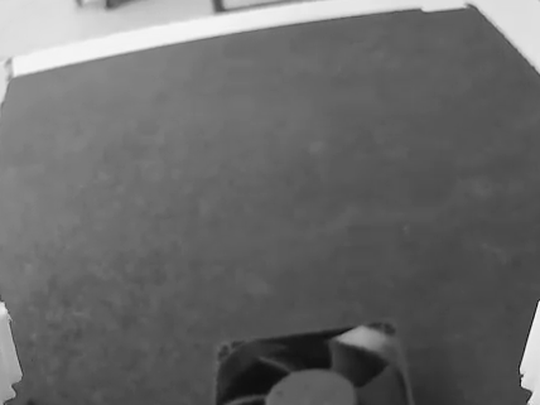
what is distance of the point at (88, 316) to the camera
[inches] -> Approx. 17.3 inches
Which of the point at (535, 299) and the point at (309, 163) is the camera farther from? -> The point at (309, 163)
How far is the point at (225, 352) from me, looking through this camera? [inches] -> Approx. 13.6 inches
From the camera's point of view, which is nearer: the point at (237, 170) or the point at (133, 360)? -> The point at (133, 360)
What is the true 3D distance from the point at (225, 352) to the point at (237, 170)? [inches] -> Approx. 10.1 inches
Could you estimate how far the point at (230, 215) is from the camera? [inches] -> Approx. 20.5 inches
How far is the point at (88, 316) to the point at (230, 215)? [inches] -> Approx. 5.4 inches
